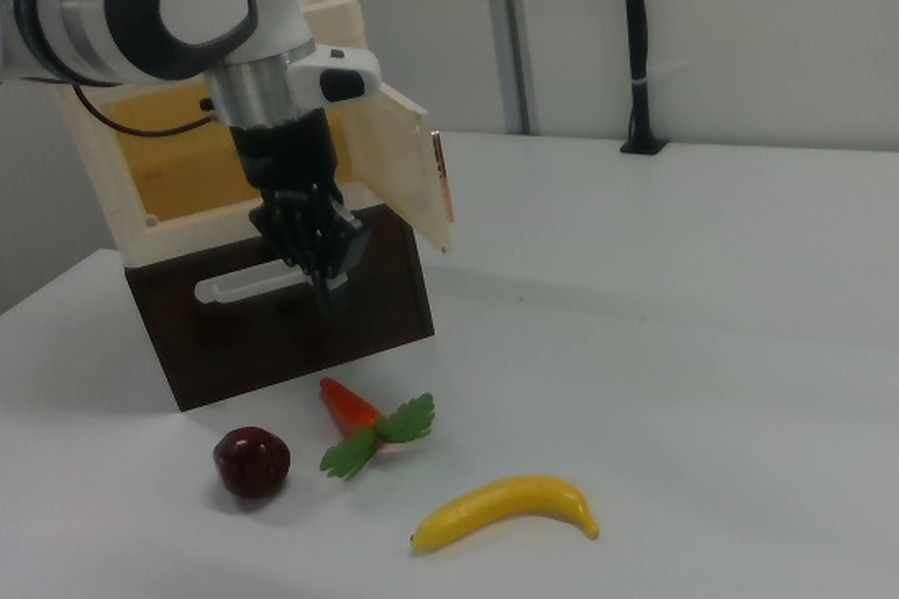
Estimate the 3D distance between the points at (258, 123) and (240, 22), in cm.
9.8
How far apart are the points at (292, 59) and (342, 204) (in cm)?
12.1
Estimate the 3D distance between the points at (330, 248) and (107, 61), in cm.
24.0
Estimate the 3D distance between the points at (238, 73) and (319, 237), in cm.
14.9
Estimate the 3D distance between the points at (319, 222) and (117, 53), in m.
0.212
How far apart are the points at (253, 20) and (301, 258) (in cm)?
21.5
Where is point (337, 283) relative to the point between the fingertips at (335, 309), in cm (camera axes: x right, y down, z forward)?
0.5, -2.2, -2.1
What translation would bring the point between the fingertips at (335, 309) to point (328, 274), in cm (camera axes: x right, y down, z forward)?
0.1, -2.8, -3.3
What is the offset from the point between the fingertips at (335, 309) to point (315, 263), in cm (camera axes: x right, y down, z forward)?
-0.9, -3.7, -4.0
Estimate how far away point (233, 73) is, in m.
0.727
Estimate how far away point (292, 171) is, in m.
0.774
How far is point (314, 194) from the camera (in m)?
0.793
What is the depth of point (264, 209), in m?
0.855
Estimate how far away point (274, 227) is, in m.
0.858
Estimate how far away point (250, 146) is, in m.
0.767
